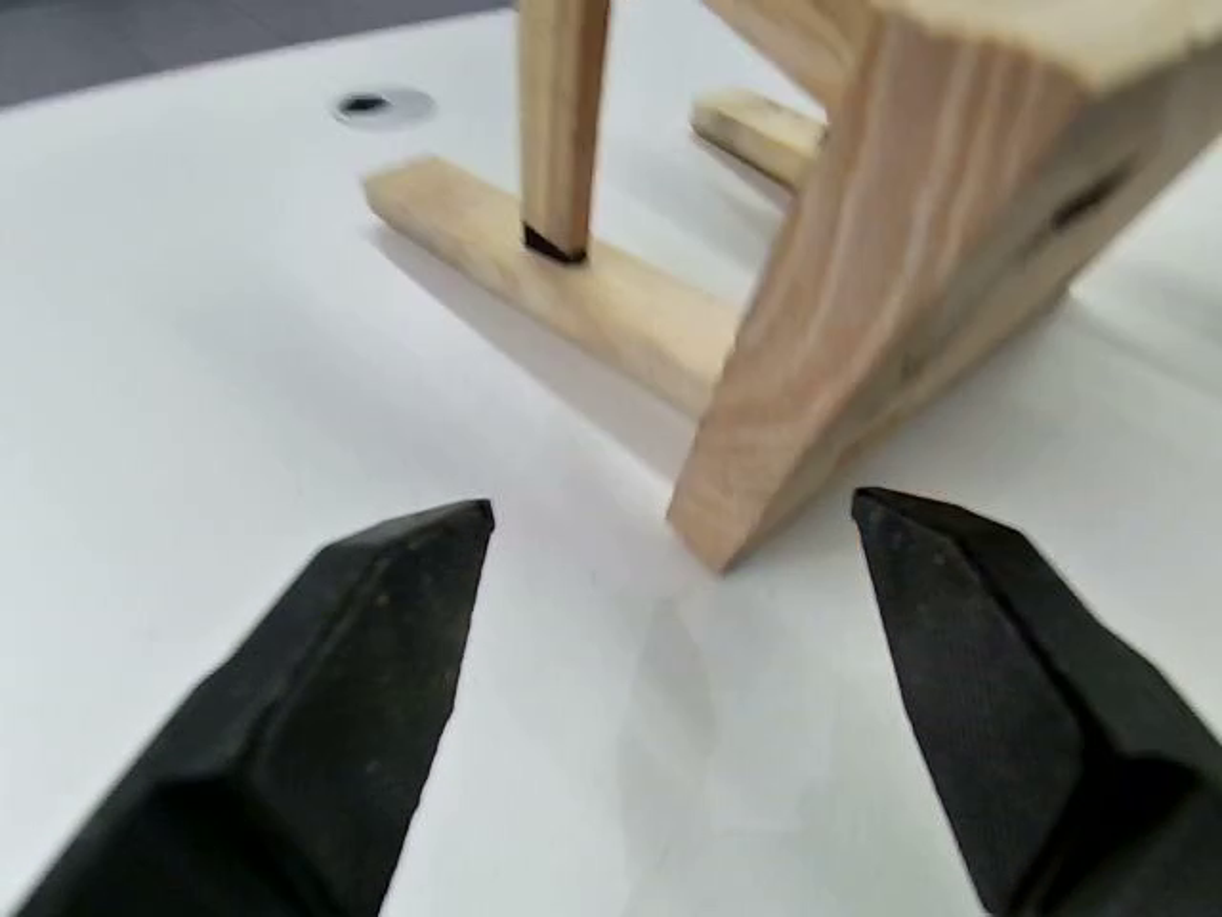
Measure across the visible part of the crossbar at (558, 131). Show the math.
Real size ~ 2.6 cm
Edges: (520, 131), (598, 131)
Apparent size = 598 - 520 = 78 px
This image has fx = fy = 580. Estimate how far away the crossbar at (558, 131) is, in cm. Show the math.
Depth = focal length * real size / apparent size = 580 * 2.6 / 78 = 19.3 cm
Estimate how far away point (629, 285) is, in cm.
21.8
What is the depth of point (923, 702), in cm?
7.8
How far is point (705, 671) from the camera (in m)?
0.153
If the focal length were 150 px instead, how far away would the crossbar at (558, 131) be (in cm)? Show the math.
Depth = focal length * real size / apparent size = 150 * 2.6 / 78 = 5.0 cm
